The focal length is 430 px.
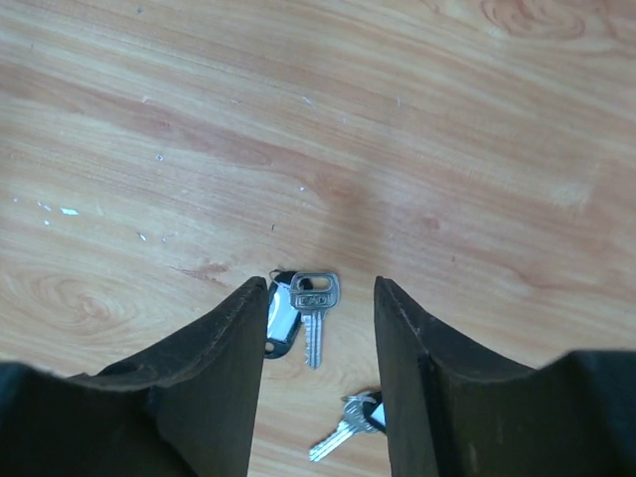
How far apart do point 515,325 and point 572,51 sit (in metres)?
0.131

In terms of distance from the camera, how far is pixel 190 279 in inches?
8.44

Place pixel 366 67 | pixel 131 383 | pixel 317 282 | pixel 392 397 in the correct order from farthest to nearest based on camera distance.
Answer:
pixel 317 282 → pixel 366 67 → pixel 392 397 → pixel 131 383

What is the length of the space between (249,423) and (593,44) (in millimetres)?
208

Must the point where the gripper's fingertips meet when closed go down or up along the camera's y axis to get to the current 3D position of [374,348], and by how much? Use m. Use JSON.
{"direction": "down", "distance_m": 0.039}

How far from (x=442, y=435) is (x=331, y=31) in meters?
0.174

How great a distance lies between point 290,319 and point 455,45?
15.0 centimetres

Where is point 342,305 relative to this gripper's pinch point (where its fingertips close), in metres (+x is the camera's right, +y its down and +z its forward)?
(0.017, 0.017, 0.065)

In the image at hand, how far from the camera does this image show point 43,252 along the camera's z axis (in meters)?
0.214

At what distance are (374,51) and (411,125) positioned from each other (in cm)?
3.7

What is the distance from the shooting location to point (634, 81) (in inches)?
7.41

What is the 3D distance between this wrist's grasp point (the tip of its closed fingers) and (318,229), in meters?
0.062

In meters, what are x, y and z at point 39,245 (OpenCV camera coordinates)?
(-0.140, 0.004, 0.213)

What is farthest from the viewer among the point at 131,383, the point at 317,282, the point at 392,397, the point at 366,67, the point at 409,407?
the point at 317,282

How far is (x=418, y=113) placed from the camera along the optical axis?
194 mm

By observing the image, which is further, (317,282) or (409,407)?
(317,282)

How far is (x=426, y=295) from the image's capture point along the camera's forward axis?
0.212 m

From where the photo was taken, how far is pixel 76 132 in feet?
0.658

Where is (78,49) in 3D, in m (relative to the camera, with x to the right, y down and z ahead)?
(-0.109, -0.086, 0.192)

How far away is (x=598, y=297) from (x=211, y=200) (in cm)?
19.7

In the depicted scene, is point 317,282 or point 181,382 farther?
point 317,282

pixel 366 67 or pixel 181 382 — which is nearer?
pixel 181 382

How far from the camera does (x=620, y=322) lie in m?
0.212

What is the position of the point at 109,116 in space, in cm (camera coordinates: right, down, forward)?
(-9.7, -5.7, 19.9)

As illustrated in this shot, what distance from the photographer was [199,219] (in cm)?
20.8

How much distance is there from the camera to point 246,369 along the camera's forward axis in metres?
0.113

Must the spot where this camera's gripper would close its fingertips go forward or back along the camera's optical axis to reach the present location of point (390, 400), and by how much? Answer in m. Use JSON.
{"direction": "back", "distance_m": 0.034}
